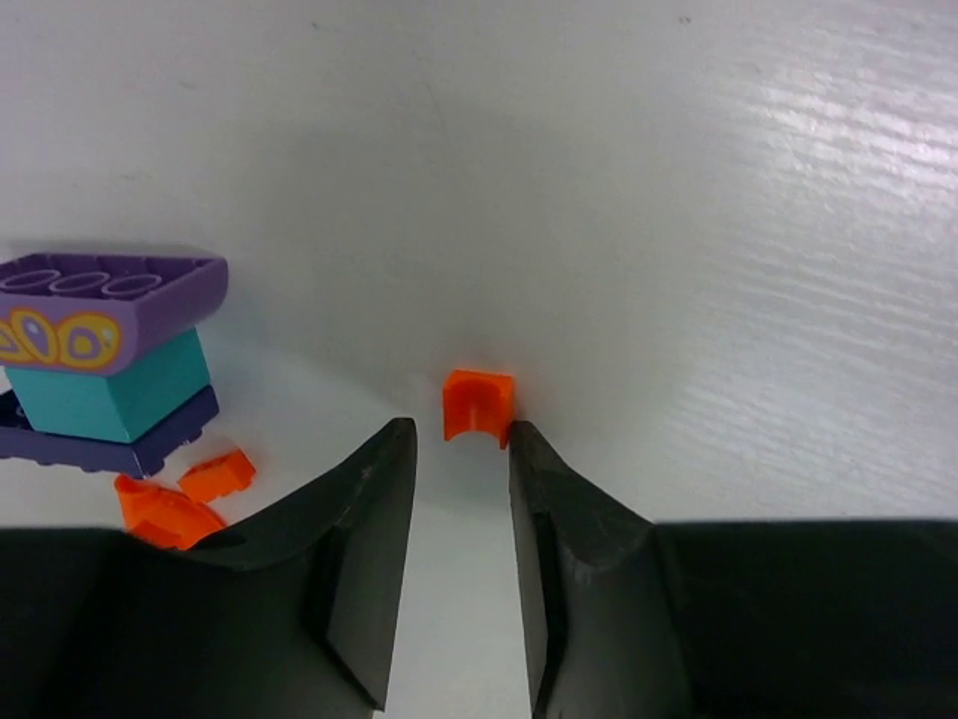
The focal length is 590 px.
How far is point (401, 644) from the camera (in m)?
0.21
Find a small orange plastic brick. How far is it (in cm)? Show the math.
Location: (476, 397)
Opposite edges: (444, 403), (514, 413)
Apparent size = √((514 − 444)² + (413 − 403)²) = 71 px
Actual size ≈ 1.7 cm
Depth = focal length × actual size / apparent size = 590 × 1.7 / 71 = 14.1 cm
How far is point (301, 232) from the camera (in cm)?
14.0
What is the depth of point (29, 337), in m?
0.14
